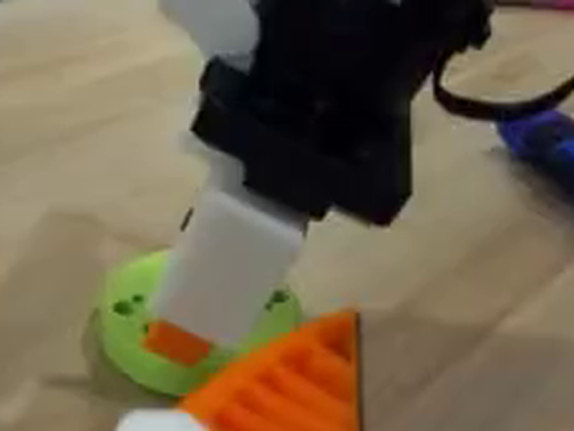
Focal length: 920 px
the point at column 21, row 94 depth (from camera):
593 mm.
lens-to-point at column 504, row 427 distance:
396 mm.
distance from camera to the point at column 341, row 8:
255 mm.
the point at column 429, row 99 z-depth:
671 mm.
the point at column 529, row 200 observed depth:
569 mm.
